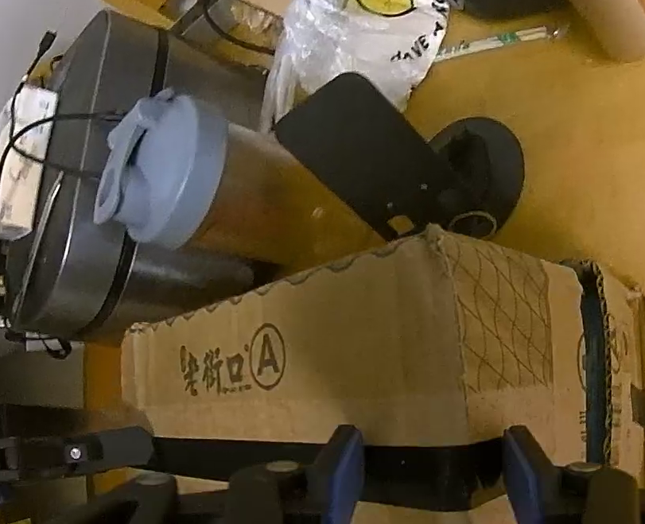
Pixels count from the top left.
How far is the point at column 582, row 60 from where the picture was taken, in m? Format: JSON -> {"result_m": 0.326}
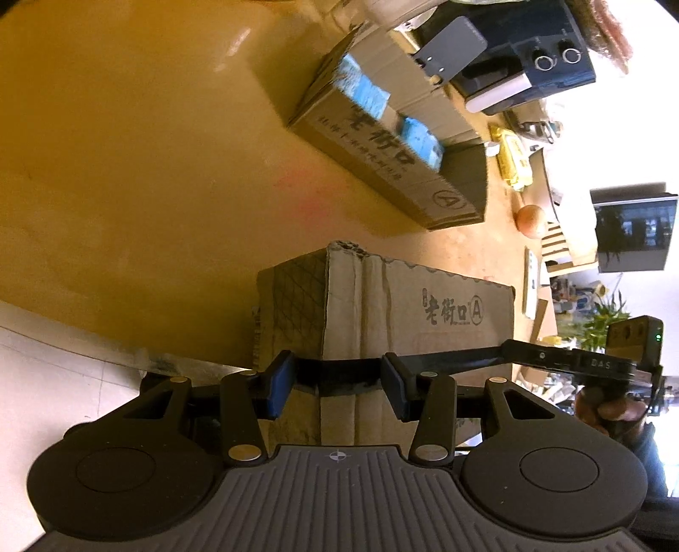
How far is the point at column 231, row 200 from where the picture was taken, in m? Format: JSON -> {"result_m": 0.227}
